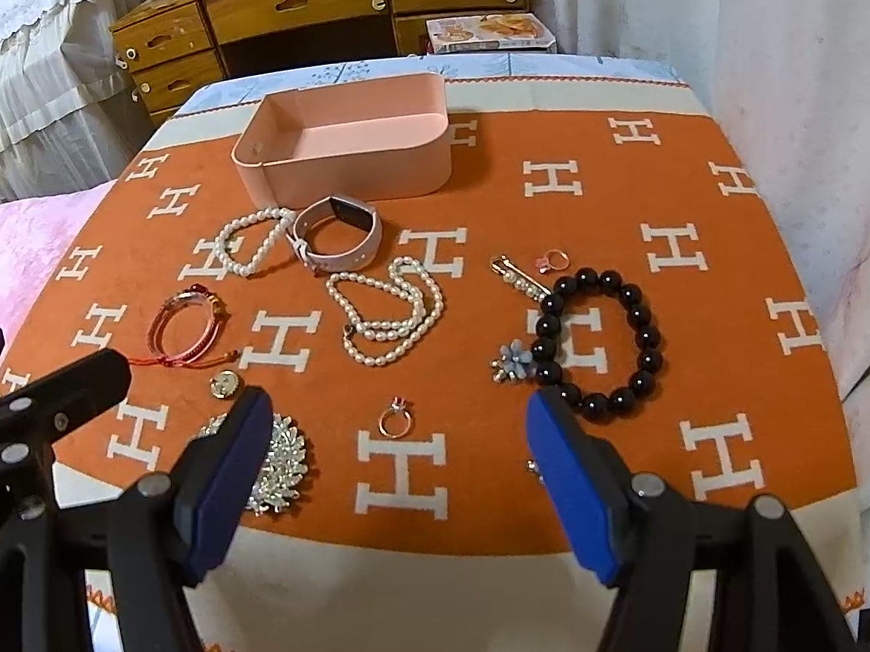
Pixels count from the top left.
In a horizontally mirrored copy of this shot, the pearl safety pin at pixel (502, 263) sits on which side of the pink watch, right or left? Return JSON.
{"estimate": "left"}
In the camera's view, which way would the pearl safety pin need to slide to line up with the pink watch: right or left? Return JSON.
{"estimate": "left"}
